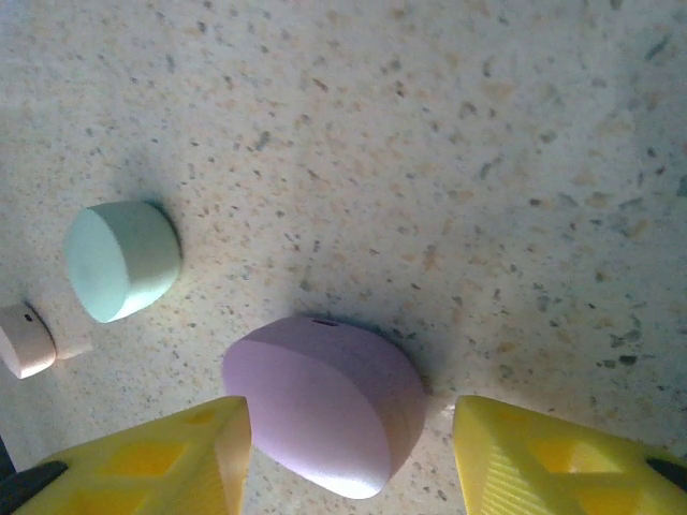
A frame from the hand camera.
**How far is the mint case at pixel [118, 258] from the fingertips, broken down into sideways, up-down and forward-back?
Options: 81 millimeters left, 9 millimeters up and 62 millimeters forward | 81 millimeters right, 9 millimeters up and 62 millimeters forward**
81 millimeters left, 9 millimeters up and 62 millimeters forward

**How far must the fingertips go to be at the purple charging case at pixel [322, 397]?**
9 millimeters.

